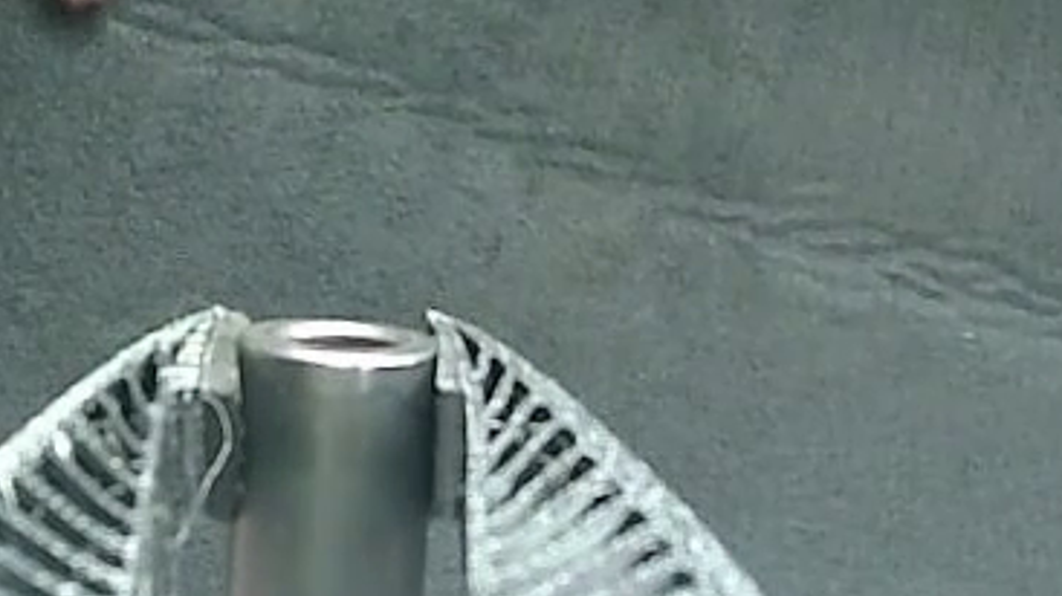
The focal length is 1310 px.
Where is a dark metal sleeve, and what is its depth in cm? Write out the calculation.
Position in the image: (325, 533)
Opposite edges: (231, 533), (428, 541)
Size in the image = sqrt((428 - 231)^2 + (541 - 533)^2) = 197 px
Real size: about 2.0 cm
Depth = focal length * real size / size in the image = 1310 * 2.0 / 197 = 13.3 cm
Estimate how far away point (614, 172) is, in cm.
36.2
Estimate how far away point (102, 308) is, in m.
0.33
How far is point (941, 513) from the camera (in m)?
0.35
